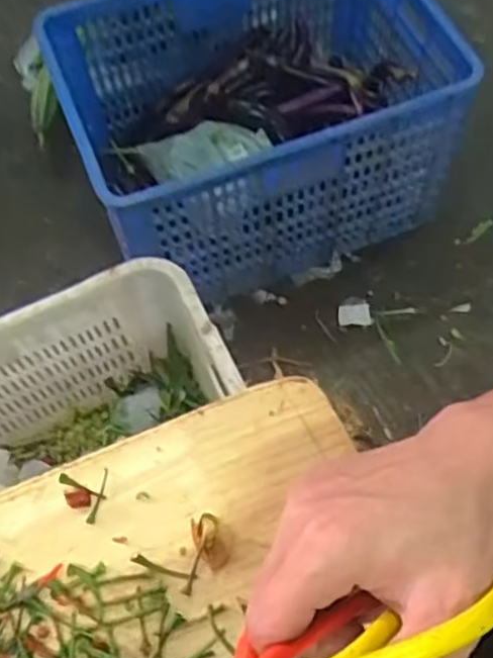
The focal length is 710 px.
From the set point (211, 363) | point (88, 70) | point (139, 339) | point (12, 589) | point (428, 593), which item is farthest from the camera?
point (88, 70)

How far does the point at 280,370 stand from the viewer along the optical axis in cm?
126.1

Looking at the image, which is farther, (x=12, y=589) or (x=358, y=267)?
(x=358, y=267)

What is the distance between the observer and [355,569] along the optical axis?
0.897 ft

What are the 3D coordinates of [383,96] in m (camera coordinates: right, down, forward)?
(0.264, -0.448, 1.380)

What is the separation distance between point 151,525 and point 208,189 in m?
0.710

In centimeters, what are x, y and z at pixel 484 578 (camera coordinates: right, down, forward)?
(9.4, 9.9, 27.7)

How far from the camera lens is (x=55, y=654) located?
361 millimetres

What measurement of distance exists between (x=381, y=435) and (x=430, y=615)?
939mm

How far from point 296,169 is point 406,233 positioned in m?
0.387

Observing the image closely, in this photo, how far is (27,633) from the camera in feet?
1.210

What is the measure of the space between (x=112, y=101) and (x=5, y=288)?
16.79 inches

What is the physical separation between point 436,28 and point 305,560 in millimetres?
1124

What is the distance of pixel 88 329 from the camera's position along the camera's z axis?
1.066 meters

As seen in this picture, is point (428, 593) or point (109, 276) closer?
point (428, 593)

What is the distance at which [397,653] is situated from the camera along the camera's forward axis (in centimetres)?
24.3

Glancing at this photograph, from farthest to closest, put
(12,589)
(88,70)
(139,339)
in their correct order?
(88,70)
(139,339)
(12,589)

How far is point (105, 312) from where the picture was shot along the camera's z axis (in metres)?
1.060

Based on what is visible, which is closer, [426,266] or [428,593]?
[428,593]

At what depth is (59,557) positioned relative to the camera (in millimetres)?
385

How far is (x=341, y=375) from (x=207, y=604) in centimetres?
89.9

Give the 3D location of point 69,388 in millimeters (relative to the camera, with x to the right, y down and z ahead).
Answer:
(-287, 97, 1159)

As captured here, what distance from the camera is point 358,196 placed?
1219mm
